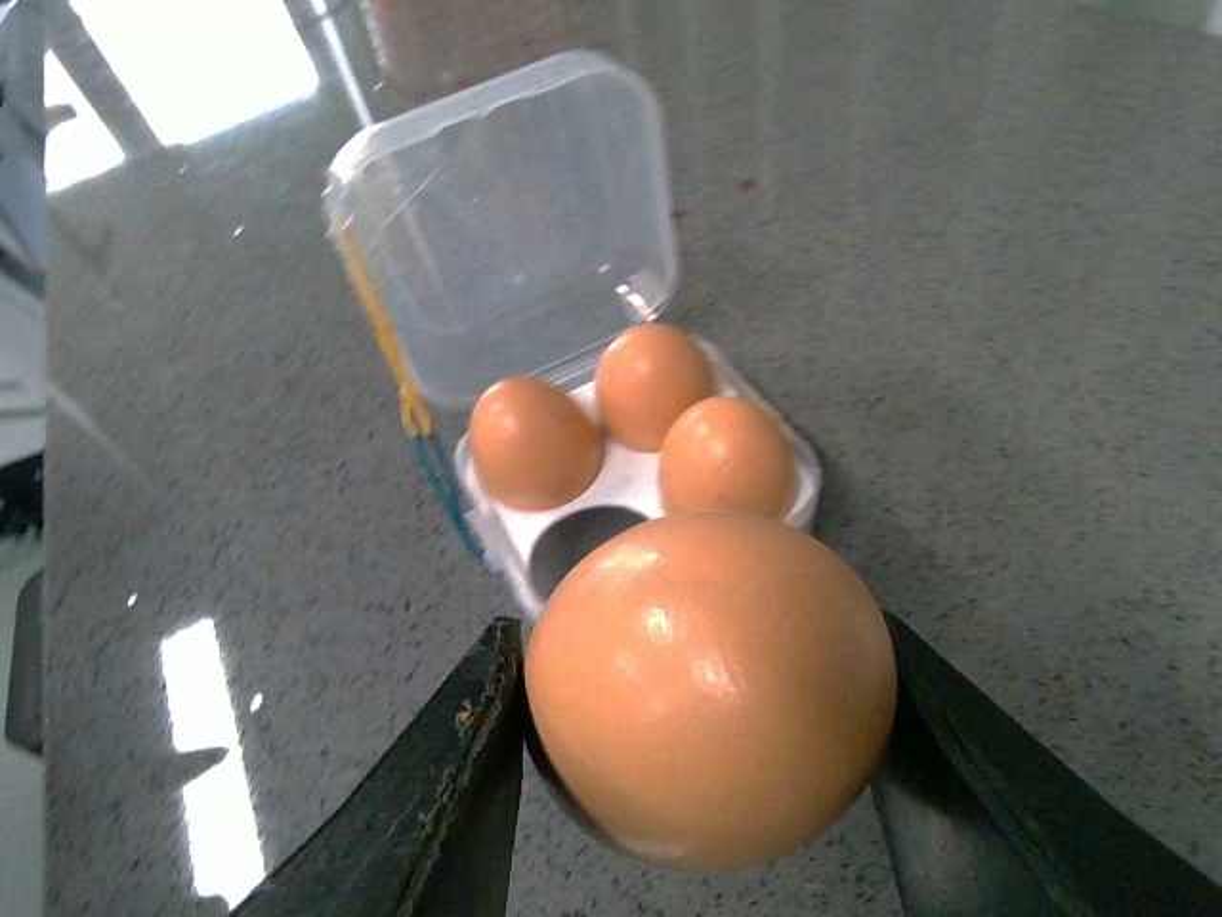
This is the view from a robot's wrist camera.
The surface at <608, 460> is 1.2 inches above the table.
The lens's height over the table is 8.6 inches.
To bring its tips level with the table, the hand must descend 5.1 inches.
